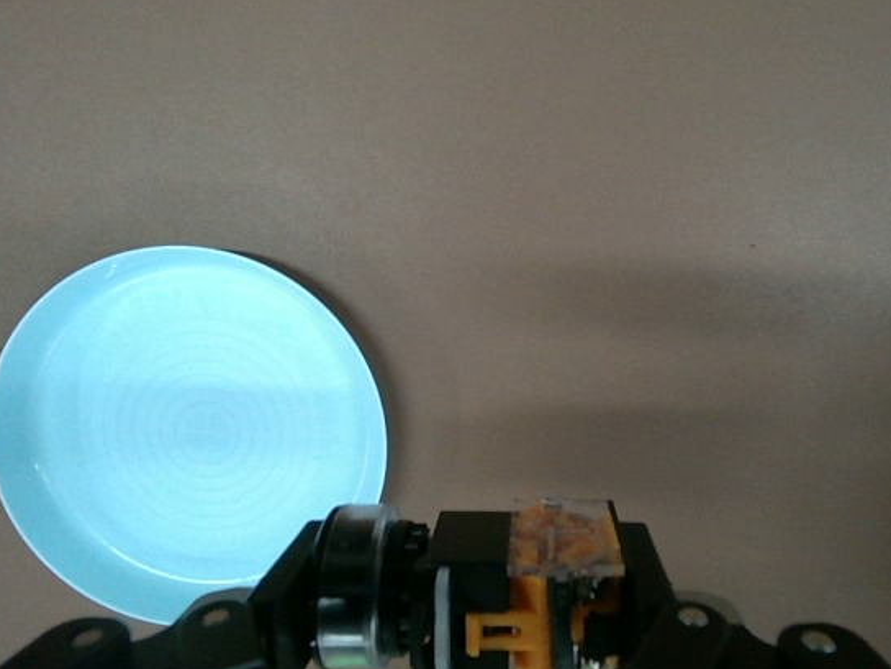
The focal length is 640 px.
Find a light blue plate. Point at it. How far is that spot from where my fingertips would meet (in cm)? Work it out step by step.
Where the fingertips would meet: at (474, 570), depth ≈ 16.4 cm
Light blue plate: at (184, 412), depth ≈ 30.9 cm
Forward = object depth - fingertip depth = 30.9 - 16.4 = 14.5 cm
Right of the fingertips ≈ -15.2 cm
Down from the fingertips ≈ -2.2 cm
Distance = sqrt(forward^2 + right^2 + down^2) = sqrt(14.5^2 + (-15.2)^2 + (-2.2)^2) = 21.1 cm
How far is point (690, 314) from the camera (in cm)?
31.7
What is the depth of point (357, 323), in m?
0.311
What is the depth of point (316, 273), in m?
0.307
